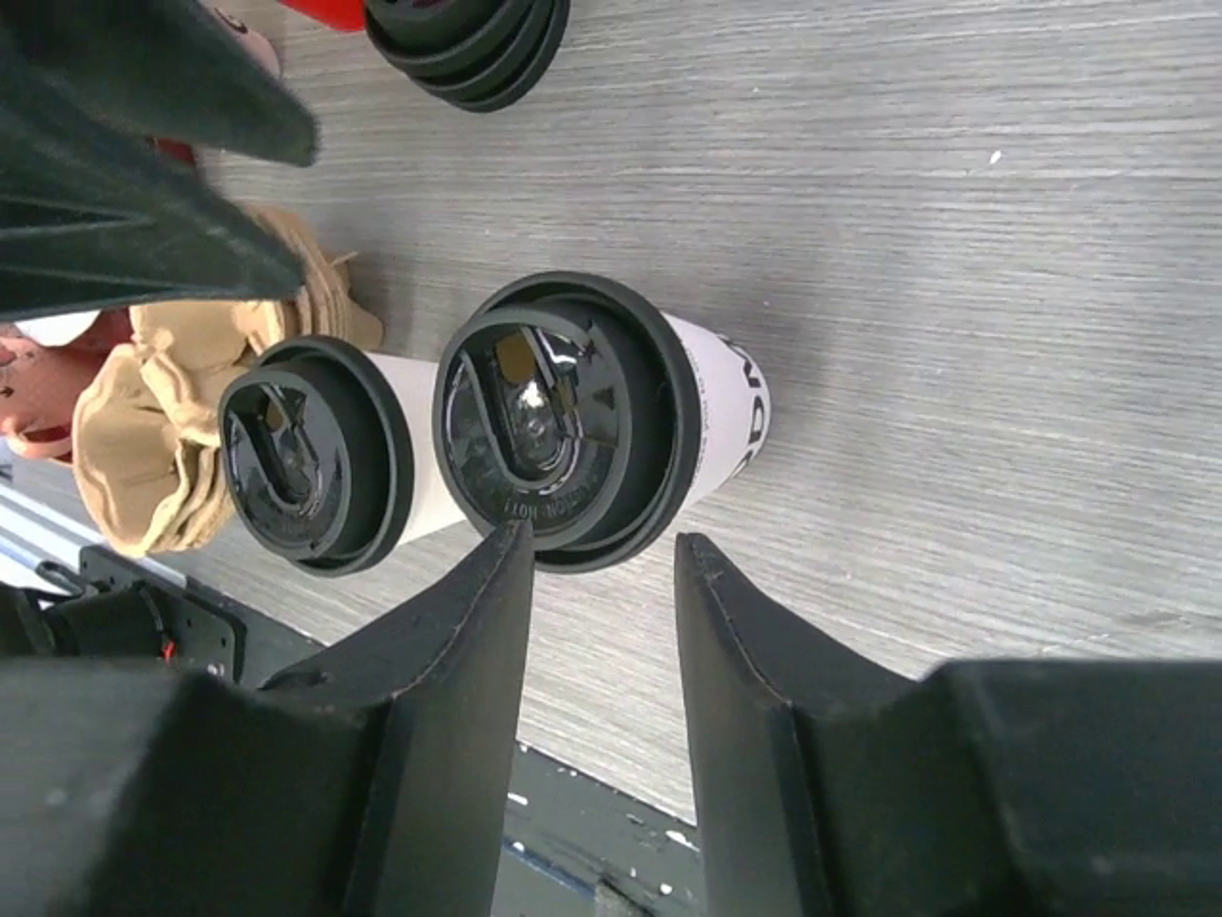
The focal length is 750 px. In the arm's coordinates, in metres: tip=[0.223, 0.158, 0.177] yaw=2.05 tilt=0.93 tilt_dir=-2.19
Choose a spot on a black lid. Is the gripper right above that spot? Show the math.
Black lid: at (316, 440)
Going straight down, the gripper lands at: (826, 475)
Error right in the picture ≈ -0.143 m
Error up in the picture ≈ 0.013 m
Picture right, in the arm's axes = (cos(yaw), sin(yaw)) = (cos(2.05), sin(2.05)) = (-0.461, 0.887)
Picture up, in the arm's axes = (-sin(yaw), cos(yaw)) = (-0.887, -0.461)
Move = error right × picture right + error up × picture up = -0.143 × (-0.461, 0.887) + 0.013 × (-0.887, -0.461) = (0.054, -0.133) m
Goal = tip + move = (0.223, 0.158) + (0.054, -0.133) = (0.277, 0.025) m
Length of the move = √(0.054² + (-0.133)²) = 0.144 m
Lined up (within 0.02 m)? 0.144 ≥ 0.02, so no
